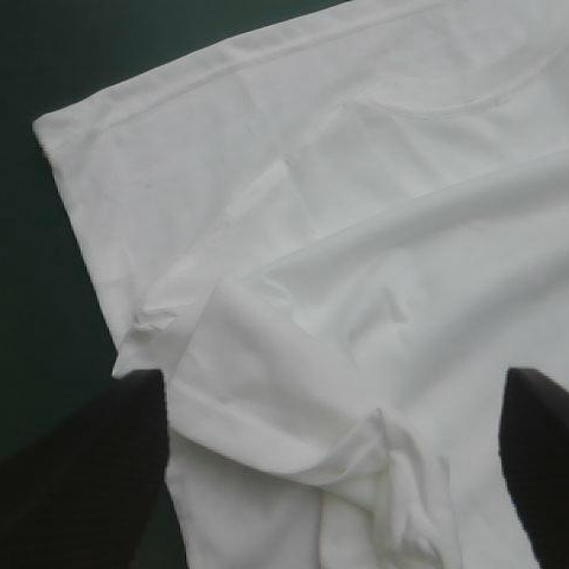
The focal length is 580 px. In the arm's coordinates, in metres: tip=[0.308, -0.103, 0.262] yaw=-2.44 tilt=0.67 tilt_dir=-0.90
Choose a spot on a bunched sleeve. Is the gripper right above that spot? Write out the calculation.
Bunched sleeve: pixel (362, 455)
Going straight down, the gripper lands at: (331, 429)
Gap right in the image ≈ 0.015 m
Gap up in the image ≈ -0.013 m
Image right, in the arm's axes = (cos(yaw), sin(yaw)) = (cos(-2.44), sin(-2.44)) = (-0.764, -0.645)
Image up, in the arm's axes = (-sin(yaw), cos(yaw)) = (0.645, -0.764)
Move = gap right · image right + gap up · image up = 0.015 · (-0.764, -0.645) + (-0.013) · (0.645, -0.764) = (-0.020, 0.000) m
Goal = tip + move = (0.308, -0.103) + (-0.020, 0.000) = (0.288, -0.103) m
Length of the move = √((-0.020)² + 0.000²) = 0.02000 m
Lined up (within 0.02 m)? 0.02000 ≥ 0.02, so no
